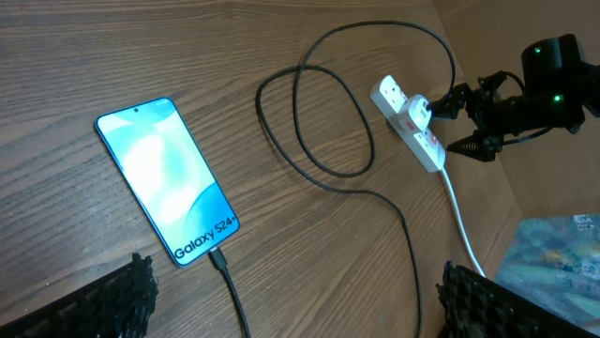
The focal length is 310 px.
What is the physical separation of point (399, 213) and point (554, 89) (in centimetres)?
28.2

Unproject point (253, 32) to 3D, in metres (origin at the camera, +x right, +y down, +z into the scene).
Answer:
(-0.064, -0.185, 0.410)

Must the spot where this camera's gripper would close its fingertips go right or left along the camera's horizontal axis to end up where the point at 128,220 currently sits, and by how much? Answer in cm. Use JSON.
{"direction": "left", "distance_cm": 15.4}

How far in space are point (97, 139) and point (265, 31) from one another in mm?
261

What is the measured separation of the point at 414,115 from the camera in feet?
1.719

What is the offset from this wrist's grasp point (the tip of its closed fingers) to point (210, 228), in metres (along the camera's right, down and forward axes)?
(-0.090, 0.025, 0.211)

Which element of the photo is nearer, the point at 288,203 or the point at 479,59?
the point at 288,203

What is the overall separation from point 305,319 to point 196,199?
0.191 meters

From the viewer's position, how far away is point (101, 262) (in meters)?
0.254

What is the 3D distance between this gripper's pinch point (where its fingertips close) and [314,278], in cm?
30.2

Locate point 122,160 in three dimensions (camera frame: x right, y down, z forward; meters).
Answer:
(-0.161, -0.009, 0.273)

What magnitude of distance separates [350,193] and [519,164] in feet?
2.111

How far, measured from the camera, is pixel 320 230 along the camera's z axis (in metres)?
0.402

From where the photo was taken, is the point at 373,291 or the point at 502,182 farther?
the point at 502,182

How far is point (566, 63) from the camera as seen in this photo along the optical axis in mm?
429

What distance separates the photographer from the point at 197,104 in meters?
0.337

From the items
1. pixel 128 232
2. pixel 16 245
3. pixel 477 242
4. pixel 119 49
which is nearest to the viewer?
pixel 16 245

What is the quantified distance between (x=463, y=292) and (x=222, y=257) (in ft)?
0.862

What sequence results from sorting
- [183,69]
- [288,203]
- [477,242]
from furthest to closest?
[477,242]
[288,203]
[183,69]

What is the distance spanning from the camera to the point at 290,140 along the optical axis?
0.406 metres

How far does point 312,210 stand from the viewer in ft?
1.317

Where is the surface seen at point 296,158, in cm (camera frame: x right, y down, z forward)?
(-0.5, -1.5, 40.6)

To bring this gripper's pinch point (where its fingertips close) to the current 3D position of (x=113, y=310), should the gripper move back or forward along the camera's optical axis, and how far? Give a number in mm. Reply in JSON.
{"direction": "back", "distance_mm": 19}

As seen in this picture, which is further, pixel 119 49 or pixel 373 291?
pixel 373 291

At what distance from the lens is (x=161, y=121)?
0.301m

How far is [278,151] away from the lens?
0.390 meters

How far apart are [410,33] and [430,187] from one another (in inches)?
14.00
